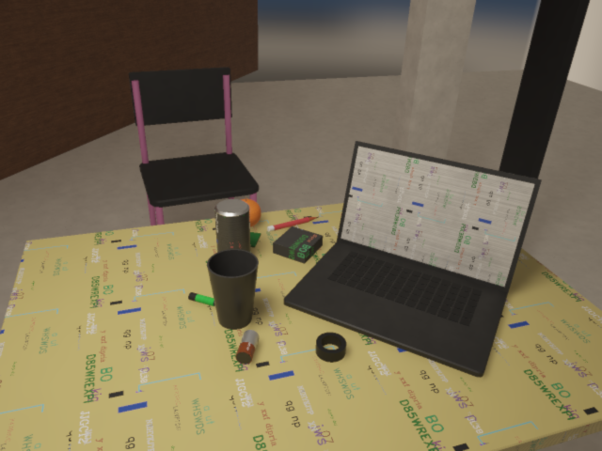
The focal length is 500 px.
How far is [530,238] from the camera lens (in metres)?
2.678

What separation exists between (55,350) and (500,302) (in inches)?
29.54

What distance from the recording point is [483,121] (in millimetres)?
4394

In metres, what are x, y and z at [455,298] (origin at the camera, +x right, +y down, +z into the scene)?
(0.279, 0.131, 0.910)

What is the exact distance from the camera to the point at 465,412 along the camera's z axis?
27.77 inches

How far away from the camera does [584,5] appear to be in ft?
5.844

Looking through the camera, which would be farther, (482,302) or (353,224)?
(353,224)

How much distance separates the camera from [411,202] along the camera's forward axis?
0.980m

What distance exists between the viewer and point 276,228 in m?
1.115

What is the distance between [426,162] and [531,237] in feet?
6.584

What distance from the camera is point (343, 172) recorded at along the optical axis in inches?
131.83

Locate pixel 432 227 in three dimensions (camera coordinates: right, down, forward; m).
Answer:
(0.253, 0.005, 0.971)

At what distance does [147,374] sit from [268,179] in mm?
2514

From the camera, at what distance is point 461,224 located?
945 mm

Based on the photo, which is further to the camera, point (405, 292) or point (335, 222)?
point (335, 222)

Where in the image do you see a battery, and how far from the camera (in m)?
[247,347], 0.766 m

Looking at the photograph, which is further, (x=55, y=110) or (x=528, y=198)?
(x=55, y=110)

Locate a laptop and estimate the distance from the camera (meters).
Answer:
(421, 255), 0.990 meters

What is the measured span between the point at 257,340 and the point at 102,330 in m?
0.259
